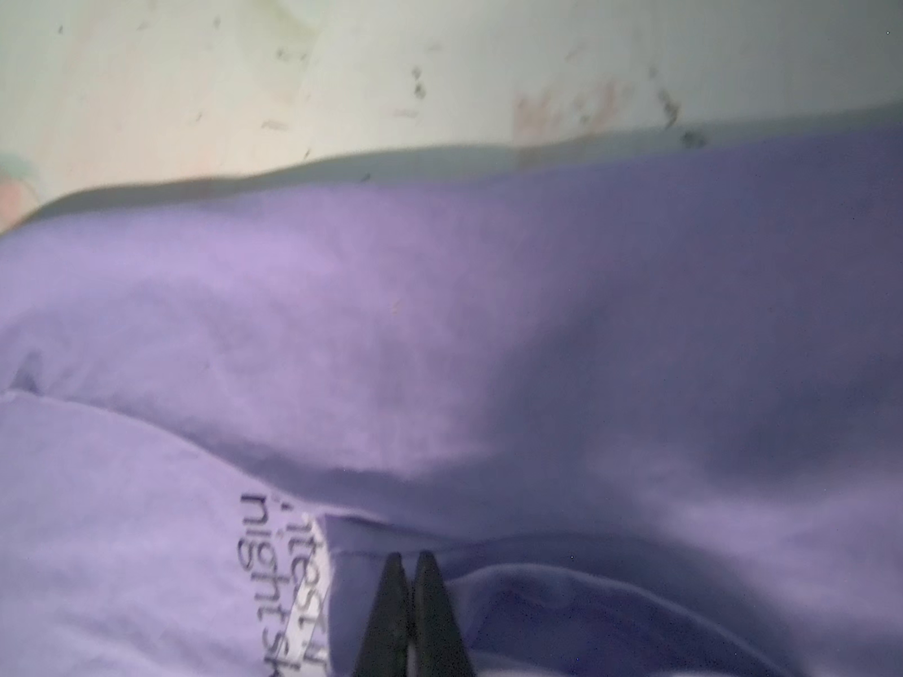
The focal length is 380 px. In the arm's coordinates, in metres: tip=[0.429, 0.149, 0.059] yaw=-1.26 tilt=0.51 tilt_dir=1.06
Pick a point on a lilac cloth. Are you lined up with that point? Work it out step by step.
Lilac cloth: pixel (676, 325)
Spot straight below the gripper: (443, 496)
Offset right in the image: about 0.064 m
Offset up in the image: about 0.056 m
Image right, in the arm's axes = (cos(yaw), sin(yaw)) = (cos(-1.26), sin(-1.26)) = (0.306, -0.952)
Image up, in the arm's axes = (-sin(yaw), cos(yaw)) = (0.952, 0.306)
Move = offset right * image right + offset up * image up = 0.064 * (0.306, -0.952) + 0.056 * (0.952, 0.306) = (0.073, -0.044) m
New position = tip + move = (0.429, 0.149) + (0.073, -0.044) = (0.502, 0.105) m
Length of the move = sqrt(0.073^2 + (-0.044)^2) = 0.085 m
Lined up (within 0.02 m)? 0.085 >= 0.02, so no
